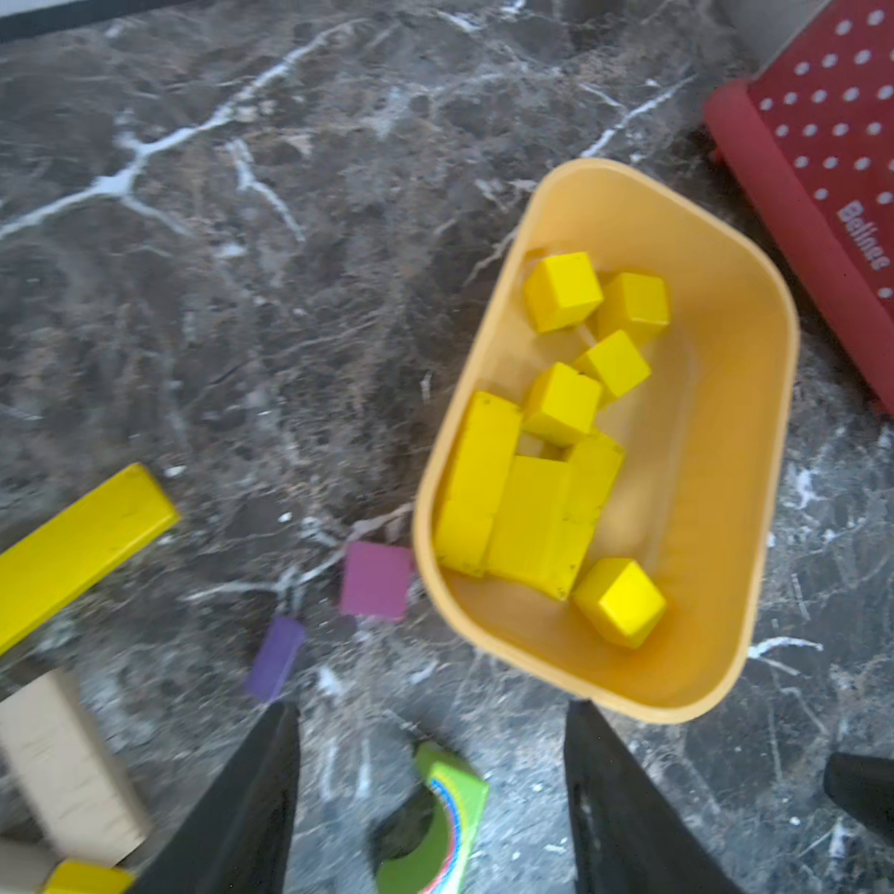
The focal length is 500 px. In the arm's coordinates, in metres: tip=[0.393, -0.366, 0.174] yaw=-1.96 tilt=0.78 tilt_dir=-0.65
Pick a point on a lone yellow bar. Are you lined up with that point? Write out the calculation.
Lone yellow bar: pixel (54, 565)
Where the gripper would land, going straight down: (348, 650)
Offset right in the image ≈ -0.126 m
Offset up in the image ≈ 0.036 m
Image right, in the arm's axes = (cos(yaw), sin(yaw)) = (cos(-1.96), sin(-1.96)) = (-0.379, -0.925)
Image up, in the arm's axes = (-sin(yaw), cos(yaw)) = (0.925, -0.379)
Move = offset right × image right + offset up × image up = -0.126 × (-0.379, -0.925) + 0.036 × (0.925, -0.379) = (0.081, 0.103) m
Target = tip + move = (0.393, -0.366) + (0.081, 0.103) = (0.474, -0.263) m
Length of the move = √(0.081² + 0.103²) = 0.131 m
Lined up (within 0.02 m)? 0.131 ≥ 0.02, so no
